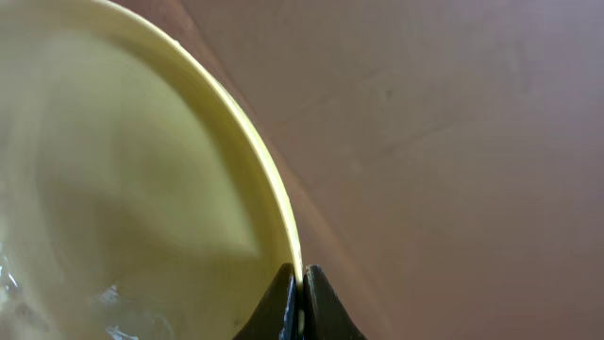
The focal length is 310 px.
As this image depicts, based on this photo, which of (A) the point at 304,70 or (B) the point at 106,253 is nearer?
(B) the point at 106,253

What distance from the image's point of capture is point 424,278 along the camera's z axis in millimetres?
684

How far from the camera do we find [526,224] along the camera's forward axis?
0.570 metres

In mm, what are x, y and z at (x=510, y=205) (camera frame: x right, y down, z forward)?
(390, 68, 562)

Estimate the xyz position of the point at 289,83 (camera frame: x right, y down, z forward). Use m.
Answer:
(-0.019, -0.156, 0.562)

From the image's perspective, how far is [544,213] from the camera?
1.817 feet

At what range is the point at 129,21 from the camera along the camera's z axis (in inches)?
3.98

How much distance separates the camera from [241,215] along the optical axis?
115 millimetres

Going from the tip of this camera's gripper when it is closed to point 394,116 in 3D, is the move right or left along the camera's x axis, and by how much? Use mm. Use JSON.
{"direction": "right", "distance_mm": 170}

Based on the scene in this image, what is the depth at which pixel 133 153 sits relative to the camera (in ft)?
0.413

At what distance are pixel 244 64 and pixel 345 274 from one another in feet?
1.519

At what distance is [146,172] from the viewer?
0.413 feet

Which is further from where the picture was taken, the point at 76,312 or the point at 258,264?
the point at 76,312

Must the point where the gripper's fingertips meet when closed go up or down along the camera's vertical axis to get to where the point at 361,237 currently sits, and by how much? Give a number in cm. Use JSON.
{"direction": "down", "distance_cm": 11.6}

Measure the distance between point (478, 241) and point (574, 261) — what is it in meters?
0.171

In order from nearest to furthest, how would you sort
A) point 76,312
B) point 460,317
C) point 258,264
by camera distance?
point 258,264, point 76,312, point 460,317

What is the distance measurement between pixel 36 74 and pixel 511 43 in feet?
1.834

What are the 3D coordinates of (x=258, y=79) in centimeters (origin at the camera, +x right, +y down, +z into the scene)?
(-7.7, -16.7, 57.2)

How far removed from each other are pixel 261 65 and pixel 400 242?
460 mm

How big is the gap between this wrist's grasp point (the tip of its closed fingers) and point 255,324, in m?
0.037

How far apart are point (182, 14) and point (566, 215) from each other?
754mm

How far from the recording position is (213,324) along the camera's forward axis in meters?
0.126

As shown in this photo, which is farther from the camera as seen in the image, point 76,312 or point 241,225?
point 76,312

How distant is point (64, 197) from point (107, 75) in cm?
6.5

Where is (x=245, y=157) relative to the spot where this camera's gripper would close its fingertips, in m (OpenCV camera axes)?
(-0.019, -0.039, 0.013)

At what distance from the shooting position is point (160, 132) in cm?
11.8

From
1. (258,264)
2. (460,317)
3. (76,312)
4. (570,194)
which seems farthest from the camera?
(460,317)
